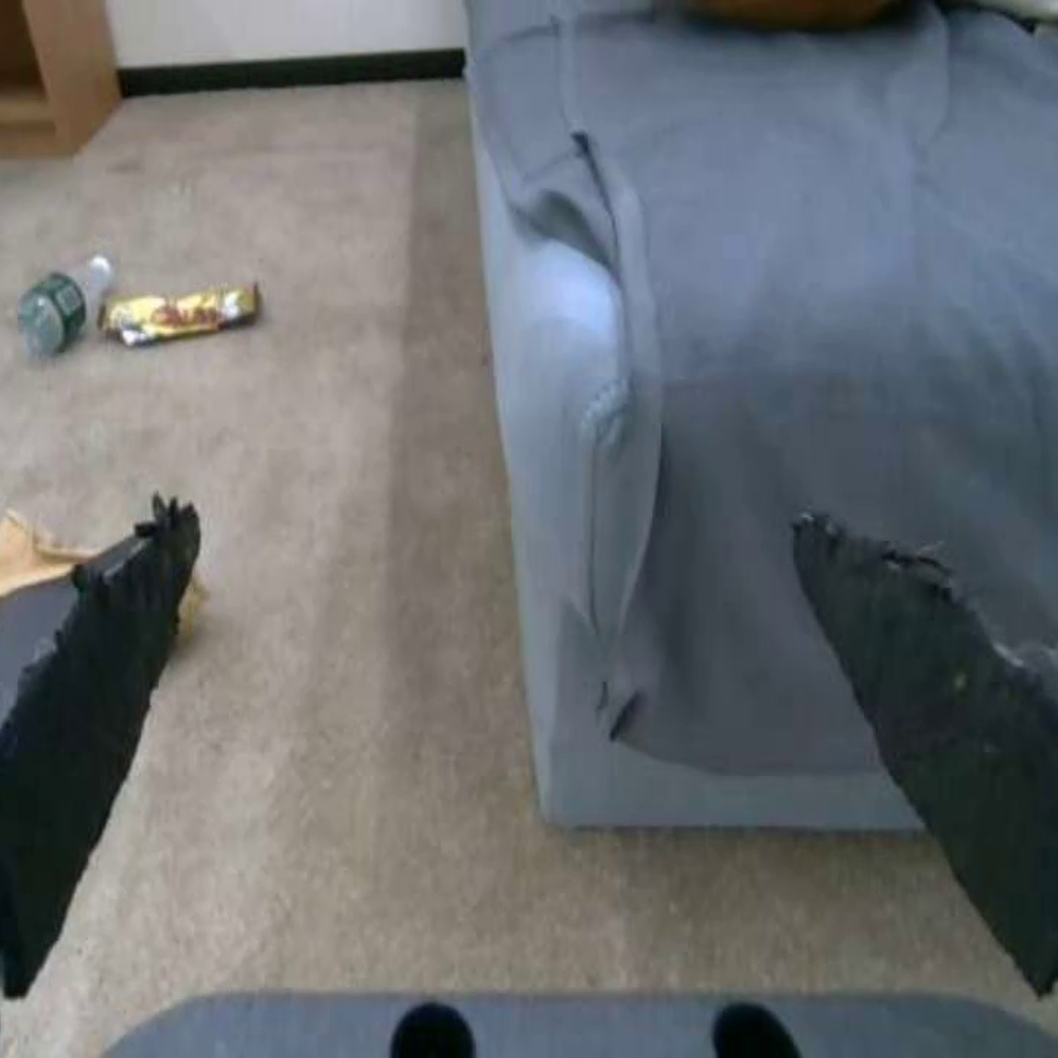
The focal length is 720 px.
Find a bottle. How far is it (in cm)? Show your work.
Location: (60, 303)
Edge pixels: (23, 339), (110, 266)
Apparent span = √((110 - 23)² + (339 - 266)²) = 114 px
Actual span ≈ 15.7 cm
Distance from the camera = focal length × actual span / apparent span = 720 × 15.7 / 114 = 99.2 cm
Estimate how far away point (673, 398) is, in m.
0.27
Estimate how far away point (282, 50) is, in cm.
161.8
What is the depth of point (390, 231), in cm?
114.2
